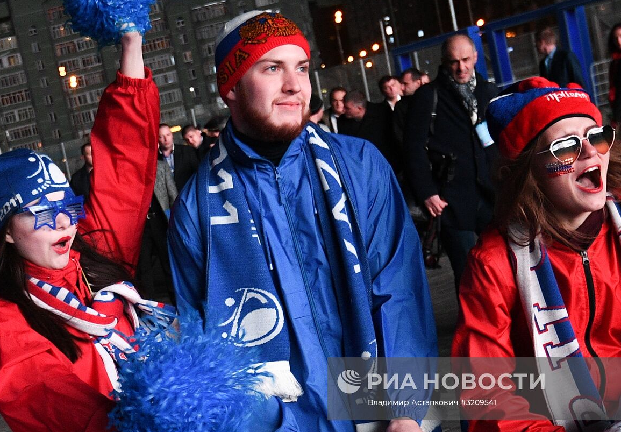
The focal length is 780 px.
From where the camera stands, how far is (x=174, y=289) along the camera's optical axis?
2283mm

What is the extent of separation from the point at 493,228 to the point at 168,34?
66.2 ft

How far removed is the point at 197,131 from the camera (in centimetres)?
1279

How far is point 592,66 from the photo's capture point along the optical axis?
13.9m

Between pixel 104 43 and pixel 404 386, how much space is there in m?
1.41

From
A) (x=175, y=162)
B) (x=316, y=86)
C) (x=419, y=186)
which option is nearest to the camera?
(x=419, y=186)

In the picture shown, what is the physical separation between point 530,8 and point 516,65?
3221cm

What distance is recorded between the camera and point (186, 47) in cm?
2127

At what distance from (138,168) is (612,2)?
16436 mm

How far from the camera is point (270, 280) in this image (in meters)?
2.20

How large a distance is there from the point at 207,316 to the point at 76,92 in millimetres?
20457

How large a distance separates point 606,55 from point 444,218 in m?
13.0

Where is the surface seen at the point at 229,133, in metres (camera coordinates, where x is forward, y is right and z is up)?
(2.34, -0.24, 0.25)

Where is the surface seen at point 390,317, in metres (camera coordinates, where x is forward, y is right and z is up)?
(2.21, 0.22, -0.28)

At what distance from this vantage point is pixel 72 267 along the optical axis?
2338 mm

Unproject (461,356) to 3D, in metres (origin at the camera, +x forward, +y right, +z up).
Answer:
(2.13, 0.41, -0.38)

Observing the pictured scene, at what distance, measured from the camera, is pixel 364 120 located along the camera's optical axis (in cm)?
916

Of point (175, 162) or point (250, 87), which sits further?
point (175, 162)

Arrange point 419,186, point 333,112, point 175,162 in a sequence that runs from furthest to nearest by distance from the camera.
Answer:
point 333,112
point 175,162
point 419,186

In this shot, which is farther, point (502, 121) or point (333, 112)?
point (333, 112)

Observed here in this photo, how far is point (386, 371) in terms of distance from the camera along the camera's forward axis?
2.18m

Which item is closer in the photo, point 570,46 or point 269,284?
point 269,284

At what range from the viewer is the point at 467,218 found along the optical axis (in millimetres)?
5396
